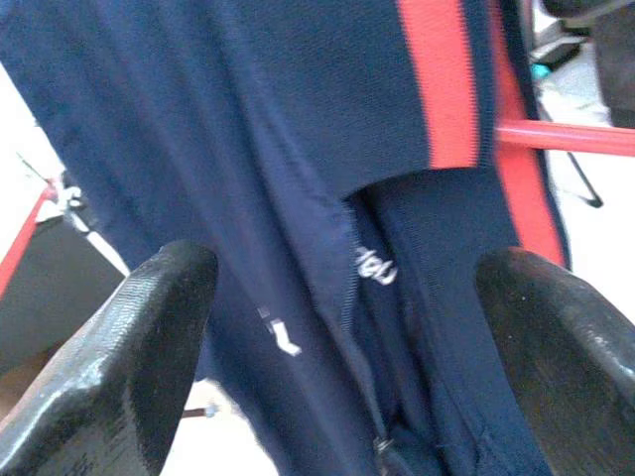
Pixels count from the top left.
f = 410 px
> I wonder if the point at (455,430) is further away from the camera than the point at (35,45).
yes
